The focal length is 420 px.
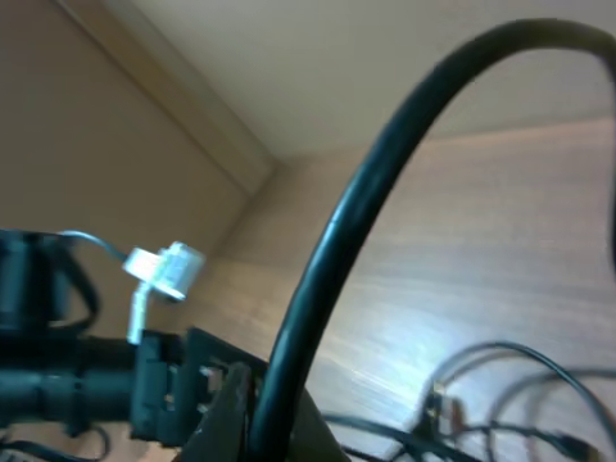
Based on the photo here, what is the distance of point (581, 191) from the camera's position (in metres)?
0.45

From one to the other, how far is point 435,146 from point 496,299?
28.8 centimetres

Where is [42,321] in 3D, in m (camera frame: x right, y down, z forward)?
(-0.171, 0.059, 0.252)

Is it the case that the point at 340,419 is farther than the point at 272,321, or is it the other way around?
the point at 272,321

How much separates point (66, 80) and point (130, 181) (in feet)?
0.69

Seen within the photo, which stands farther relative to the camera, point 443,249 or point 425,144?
point 425,144

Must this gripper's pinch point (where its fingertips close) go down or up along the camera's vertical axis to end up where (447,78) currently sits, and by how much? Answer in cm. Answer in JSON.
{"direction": "up", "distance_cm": 6.0}

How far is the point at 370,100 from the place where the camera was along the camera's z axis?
2.176 ft

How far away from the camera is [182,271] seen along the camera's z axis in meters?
0.29

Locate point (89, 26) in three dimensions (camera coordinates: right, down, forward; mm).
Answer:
(-398, -373, 714)

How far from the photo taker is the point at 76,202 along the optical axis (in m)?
0.72

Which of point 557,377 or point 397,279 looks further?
point 397,279

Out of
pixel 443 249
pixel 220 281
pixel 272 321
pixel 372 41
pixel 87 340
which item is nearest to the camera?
pixel 87 340

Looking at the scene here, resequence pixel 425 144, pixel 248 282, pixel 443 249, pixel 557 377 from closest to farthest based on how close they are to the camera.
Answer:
pixel 557 377 < pixel 443 249 < pixel 425 144 < pixel 248 282

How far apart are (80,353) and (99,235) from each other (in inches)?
22.12

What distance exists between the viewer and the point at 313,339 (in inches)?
2.60

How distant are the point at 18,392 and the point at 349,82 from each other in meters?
0.58

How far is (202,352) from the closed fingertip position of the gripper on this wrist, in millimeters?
161

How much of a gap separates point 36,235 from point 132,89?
0.61 metres

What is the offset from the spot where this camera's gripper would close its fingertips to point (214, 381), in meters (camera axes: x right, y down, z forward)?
(-0.046, 0.056, 0.152)

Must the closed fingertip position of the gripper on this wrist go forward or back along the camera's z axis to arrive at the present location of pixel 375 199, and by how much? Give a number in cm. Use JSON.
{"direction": "back", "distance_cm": 2.7}

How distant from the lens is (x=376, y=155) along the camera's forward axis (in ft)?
0.22

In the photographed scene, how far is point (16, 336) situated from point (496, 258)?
444mm

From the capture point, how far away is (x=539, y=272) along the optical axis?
0.43m

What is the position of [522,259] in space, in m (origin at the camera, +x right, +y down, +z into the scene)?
(0.216, 0.029, 0.444)

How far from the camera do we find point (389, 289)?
0.53 m

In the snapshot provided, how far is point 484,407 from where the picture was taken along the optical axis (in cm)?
37.8
